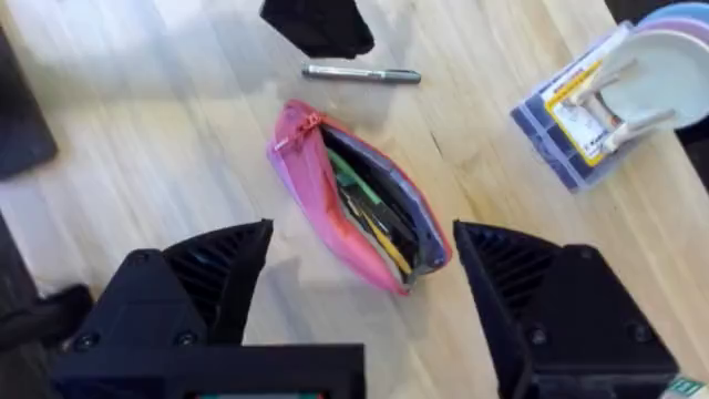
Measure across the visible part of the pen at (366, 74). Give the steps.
Actual span ≈ 14.0 cm
Edge pixels: (302, 71), (420, 77)
Span in pixels = √((420 − 302)² + (77 − 71)²) = 118 px
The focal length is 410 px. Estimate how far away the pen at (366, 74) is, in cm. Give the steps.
Depth = focal length × actual span ÷ span in pixels = 410 × 14.0 ÷ 118 = 48.6 cm
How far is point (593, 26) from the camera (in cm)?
55.0
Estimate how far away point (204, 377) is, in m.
0.094
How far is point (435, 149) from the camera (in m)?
0.491
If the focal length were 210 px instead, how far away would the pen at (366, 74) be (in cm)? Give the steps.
Depth = focal length × actual span ÷ span in pixels = 210 × 14.0 ÷ 118 = 24.9 cm
